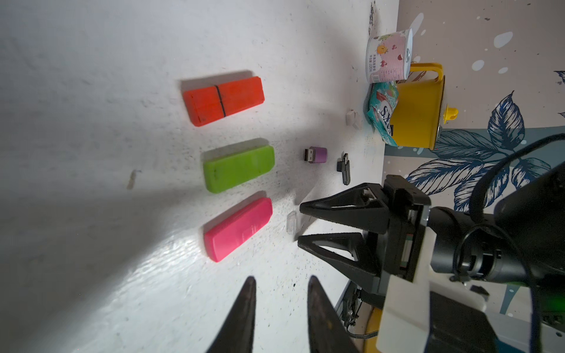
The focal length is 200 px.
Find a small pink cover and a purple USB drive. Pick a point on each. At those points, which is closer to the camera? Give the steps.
Small pink cover: at (244, 223), depth ≈ 13.5 cm
Purple USB drive: at (315, 153), depth ≈ 21.3 cm
Compare the depths: 13.5 < 21.3
Closer: small pink cover
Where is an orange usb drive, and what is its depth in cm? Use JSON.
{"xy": [214, 102], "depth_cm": 10.7}
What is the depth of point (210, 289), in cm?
12.9
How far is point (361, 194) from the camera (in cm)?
20.9
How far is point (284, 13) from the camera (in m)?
0.158
